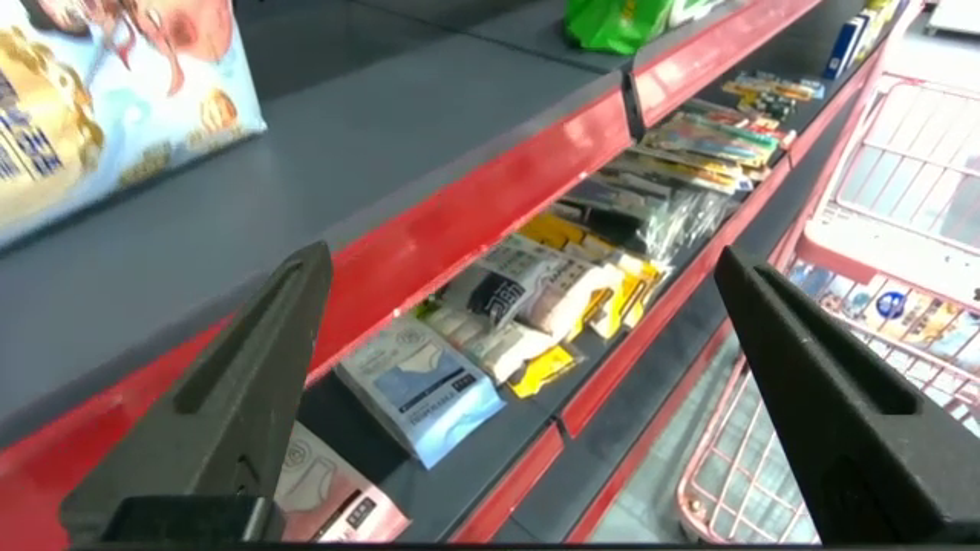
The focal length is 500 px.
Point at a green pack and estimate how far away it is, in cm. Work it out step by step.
Position in the image: (614, 25)
Opposite edges: (567, 27), (665, 27)
Size in the image = 665 - 567 = 98 px
True size: about 6.6 cm
Depth = focal length * true size / size in the image = 500 * 6.6 / 98 = 33.7 cm
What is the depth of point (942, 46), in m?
2.83
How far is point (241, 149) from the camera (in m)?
0.25
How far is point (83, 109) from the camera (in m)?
0.19
